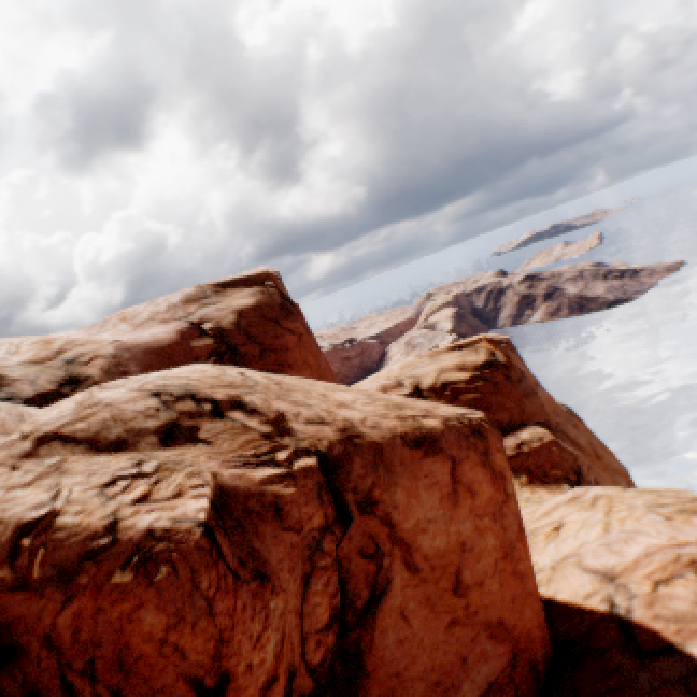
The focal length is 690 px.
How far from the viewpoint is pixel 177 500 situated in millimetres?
13030

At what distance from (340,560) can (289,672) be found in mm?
3548

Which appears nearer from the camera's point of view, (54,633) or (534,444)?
(54,633)

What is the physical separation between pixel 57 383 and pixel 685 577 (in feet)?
61.8

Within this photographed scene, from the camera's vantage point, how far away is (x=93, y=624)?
11.0 meters

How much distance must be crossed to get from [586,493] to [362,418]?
39.8 ft

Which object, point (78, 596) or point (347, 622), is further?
point (347, 622)

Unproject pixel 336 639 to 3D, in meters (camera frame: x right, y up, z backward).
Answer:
(-0.37, -6.66, -15.59)

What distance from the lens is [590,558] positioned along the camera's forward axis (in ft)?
76.9

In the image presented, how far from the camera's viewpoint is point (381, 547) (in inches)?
663

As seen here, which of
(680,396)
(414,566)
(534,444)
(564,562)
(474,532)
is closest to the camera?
(414,566)

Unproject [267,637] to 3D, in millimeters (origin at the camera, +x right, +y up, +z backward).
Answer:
(-1551, -5361, -12461)

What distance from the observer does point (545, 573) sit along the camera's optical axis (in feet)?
79.3

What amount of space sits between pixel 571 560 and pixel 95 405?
54.1 ft

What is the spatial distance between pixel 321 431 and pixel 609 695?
10575mm

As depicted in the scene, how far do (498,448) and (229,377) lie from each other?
27.4 ft

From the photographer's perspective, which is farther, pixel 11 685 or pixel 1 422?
pixel 1 422

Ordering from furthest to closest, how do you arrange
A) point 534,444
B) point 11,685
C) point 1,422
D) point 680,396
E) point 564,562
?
1. point 680,396
2. point 534,444
3. point 564,562
4. point 1,422
5. point 11,685

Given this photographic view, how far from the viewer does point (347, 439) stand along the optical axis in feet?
57.5

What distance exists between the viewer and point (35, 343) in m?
21.9

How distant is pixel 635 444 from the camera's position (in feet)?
233

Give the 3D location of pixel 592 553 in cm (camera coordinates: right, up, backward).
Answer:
(767, -673, -2353)

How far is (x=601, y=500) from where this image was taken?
2593cm
